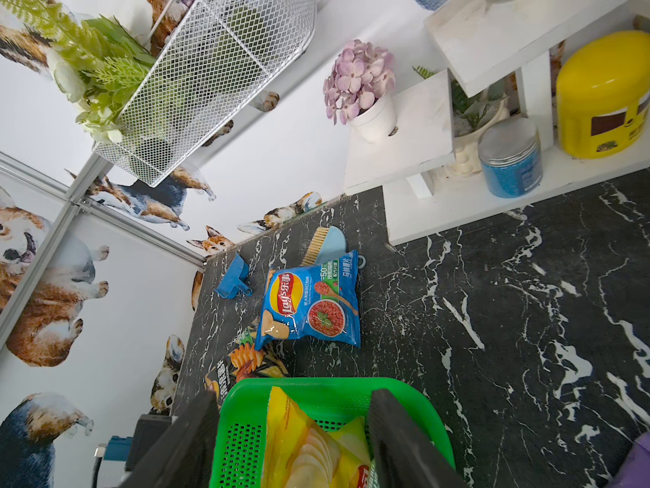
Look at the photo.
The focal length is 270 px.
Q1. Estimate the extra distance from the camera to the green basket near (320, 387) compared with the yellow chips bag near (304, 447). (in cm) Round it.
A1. 11 cm

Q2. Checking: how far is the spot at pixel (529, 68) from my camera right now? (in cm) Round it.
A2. 33 cm

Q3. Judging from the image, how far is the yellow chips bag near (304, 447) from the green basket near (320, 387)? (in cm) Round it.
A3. 11 cm

